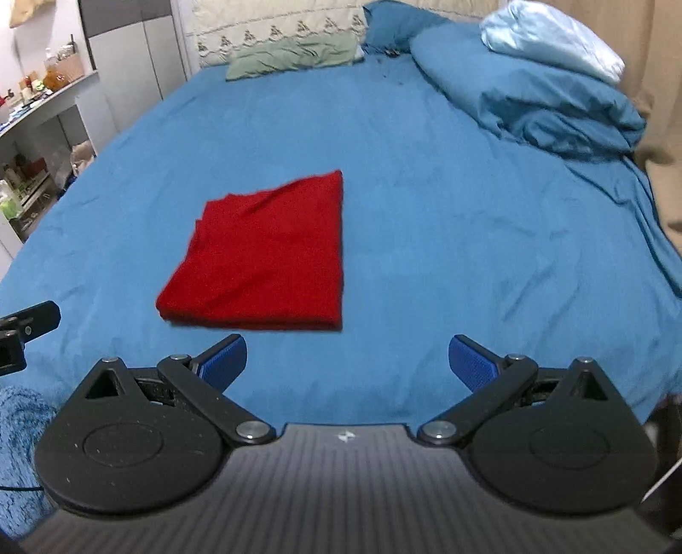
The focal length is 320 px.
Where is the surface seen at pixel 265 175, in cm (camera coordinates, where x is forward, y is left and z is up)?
(62.7, 16.8, 20.3)

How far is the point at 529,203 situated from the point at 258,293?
18.83 inches

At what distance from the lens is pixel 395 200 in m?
0.53

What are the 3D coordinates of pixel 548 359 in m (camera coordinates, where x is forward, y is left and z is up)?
(0.302, -0.234, -0.099)

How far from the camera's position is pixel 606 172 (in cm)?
53.9

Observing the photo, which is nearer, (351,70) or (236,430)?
(236,430)

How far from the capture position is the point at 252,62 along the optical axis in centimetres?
124.0

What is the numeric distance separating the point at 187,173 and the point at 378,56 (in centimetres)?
120.8

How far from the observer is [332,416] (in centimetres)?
28.7

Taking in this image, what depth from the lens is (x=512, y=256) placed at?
1.362 ft

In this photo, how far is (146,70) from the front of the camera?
1.14 meters

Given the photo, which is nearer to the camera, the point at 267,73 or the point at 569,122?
the point at 569,122

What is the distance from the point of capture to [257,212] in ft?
1.64

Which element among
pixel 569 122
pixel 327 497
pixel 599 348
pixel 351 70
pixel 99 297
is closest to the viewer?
pixel 327 497

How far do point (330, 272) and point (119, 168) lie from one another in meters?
0.80

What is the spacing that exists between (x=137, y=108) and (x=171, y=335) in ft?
4.58

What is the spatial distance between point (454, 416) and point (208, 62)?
198.0cm

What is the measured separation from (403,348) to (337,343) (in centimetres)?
7.3

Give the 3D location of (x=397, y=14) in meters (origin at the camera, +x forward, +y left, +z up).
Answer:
(1.240, -0.274, 1.359)

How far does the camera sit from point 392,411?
28.6 centimetres

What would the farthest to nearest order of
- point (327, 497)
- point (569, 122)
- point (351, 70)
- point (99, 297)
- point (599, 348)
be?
point (351, 70)
point (569, 122)
point (99, 297)
point (599, 348)
point (327, 497)

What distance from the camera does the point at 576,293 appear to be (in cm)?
35.2

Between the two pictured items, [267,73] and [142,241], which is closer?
[142,241]
